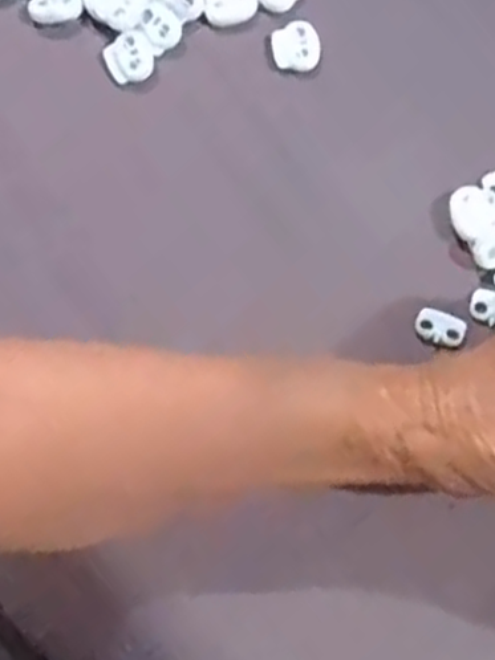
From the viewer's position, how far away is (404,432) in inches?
10.75

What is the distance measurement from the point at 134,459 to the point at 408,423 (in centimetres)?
8.6

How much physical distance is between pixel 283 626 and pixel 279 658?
0.038ft

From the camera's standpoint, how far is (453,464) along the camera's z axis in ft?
0.889

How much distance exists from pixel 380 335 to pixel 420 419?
0.078 m

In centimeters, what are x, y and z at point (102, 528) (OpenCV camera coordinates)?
(-4.8, 6.6, 30.3)

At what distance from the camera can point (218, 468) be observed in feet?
0.929

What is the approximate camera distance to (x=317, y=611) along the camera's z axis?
0.324 m

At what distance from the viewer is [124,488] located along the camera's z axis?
29.3 centimetres

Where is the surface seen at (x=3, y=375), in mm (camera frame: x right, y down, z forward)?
(-78, 15, 294)

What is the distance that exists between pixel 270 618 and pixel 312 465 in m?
0.075

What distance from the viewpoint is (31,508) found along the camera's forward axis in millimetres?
297

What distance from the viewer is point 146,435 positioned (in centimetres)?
28.7

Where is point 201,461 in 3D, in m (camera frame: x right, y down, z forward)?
(-0.014, 0.041, 0.283)

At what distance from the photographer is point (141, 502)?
0.296 meters

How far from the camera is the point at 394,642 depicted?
1.044 feet

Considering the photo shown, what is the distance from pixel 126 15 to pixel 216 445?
0.203 m
